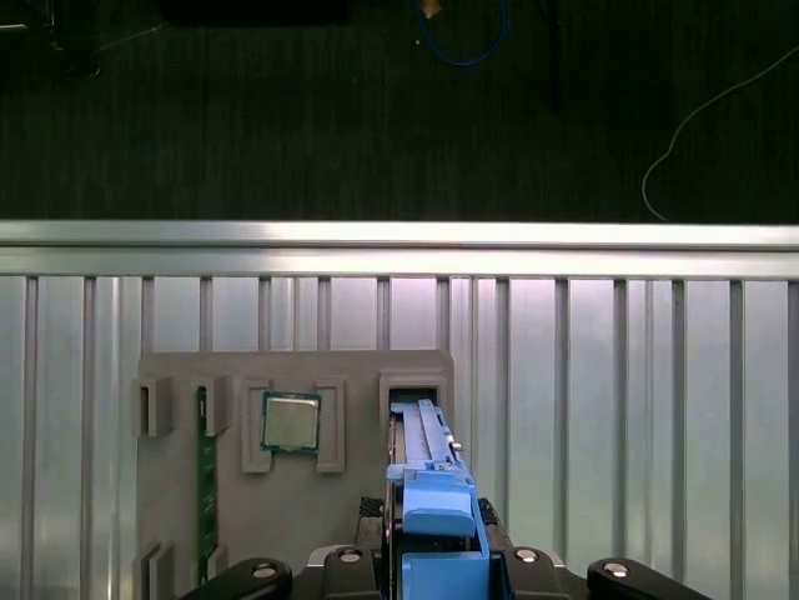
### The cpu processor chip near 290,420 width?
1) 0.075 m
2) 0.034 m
2)

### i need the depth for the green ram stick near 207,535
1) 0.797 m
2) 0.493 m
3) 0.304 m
3)

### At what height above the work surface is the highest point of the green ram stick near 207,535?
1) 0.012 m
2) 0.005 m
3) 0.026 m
3)

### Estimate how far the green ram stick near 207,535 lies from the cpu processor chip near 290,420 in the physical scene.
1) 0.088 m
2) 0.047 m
1)

